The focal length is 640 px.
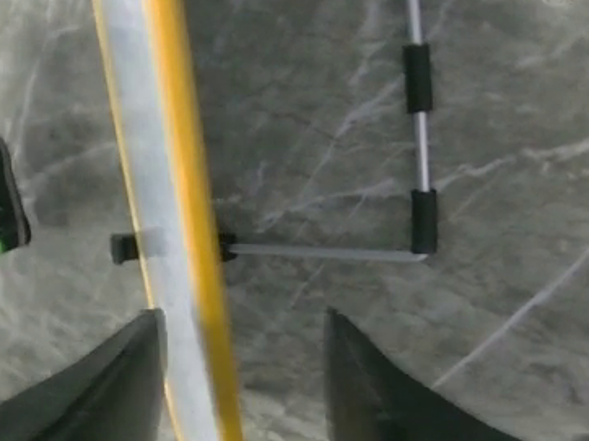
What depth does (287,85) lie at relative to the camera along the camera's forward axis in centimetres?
29.3

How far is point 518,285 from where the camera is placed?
257 mm

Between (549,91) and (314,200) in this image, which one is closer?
(549,91)

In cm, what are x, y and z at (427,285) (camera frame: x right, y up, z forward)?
(5.7, -2.8, 27.8)

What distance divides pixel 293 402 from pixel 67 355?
0.628 feet

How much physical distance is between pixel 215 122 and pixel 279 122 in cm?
3.8

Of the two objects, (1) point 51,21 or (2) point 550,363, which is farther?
(1) point 51,21

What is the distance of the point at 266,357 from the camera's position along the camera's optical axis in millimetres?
339

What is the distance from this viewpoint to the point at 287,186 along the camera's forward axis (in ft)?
1.004

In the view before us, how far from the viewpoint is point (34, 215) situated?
422 millimetres

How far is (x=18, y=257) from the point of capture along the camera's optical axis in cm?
44.6

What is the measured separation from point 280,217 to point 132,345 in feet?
0.657

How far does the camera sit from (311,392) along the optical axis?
32.7 cm

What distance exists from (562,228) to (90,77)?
0.261 metres

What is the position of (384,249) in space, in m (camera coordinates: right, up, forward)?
(0.040, -0.013, 0.286)

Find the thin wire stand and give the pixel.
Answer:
(417, 74)

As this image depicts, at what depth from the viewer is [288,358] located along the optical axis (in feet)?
1.083

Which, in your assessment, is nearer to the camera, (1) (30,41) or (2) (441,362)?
(2) (441,362)
